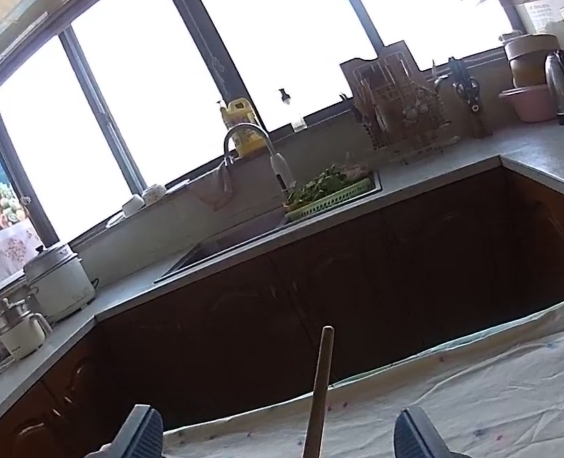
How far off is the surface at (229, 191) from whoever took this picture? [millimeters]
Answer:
Somewhere near 1759 mm.
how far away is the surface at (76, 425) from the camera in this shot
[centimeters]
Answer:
111.9 cm or so.
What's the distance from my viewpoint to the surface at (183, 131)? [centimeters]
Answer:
It's 196.8 cm away.
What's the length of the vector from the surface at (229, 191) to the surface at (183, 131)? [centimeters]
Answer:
My estimate is 45.5 cm.
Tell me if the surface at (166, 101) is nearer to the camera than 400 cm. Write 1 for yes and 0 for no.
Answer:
1
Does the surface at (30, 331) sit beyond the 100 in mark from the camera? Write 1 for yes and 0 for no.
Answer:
0
